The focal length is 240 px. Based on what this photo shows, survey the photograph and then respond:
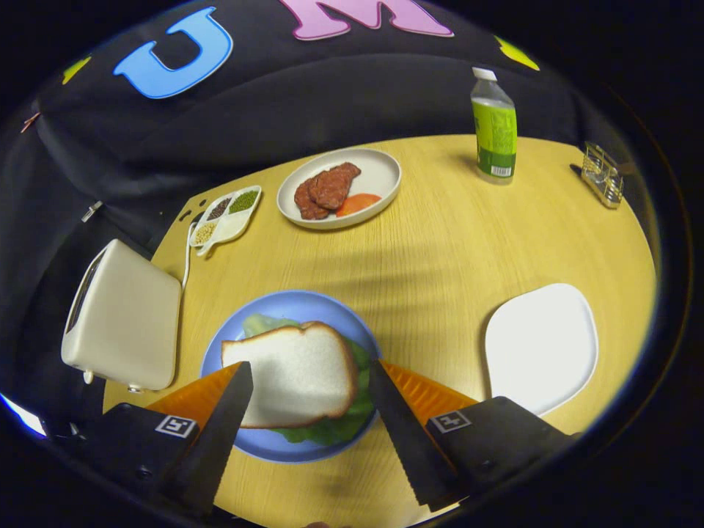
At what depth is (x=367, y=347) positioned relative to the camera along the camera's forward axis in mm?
195

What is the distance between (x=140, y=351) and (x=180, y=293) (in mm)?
151

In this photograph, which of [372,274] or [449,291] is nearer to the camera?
[449,291]

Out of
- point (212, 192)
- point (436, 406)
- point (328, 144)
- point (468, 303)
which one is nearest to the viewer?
point (436, 406)

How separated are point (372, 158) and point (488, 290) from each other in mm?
319

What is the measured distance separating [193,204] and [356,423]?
27.91 inches

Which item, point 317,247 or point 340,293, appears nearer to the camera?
point 340,293

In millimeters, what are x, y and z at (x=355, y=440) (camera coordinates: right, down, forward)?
(11, 158, 140)

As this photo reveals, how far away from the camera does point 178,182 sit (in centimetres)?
57.3

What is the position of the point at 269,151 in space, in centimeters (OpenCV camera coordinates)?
(-19.4, -32.9, 51.8)

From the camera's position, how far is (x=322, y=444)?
0.146 m

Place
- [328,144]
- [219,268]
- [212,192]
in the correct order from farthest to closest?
1. [212,192]
2. [328,144]
3. [219,268]

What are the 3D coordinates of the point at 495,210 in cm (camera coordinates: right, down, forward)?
(19.5, -8.2, 27.5)

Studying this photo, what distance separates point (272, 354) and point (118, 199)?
90.8 centimetres

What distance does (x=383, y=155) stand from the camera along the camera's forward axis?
37.5cm

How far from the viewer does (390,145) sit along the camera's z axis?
0.454 meters

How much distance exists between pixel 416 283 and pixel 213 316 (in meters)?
0.270

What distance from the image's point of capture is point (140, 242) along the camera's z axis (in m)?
0.656

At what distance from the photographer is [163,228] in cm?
71.9

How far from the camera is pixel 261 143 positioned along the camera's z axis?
494 mm

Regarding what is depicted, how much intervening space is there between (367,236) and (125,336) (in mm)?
343

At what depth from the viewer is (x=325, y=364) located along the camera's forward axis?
0.609 feet
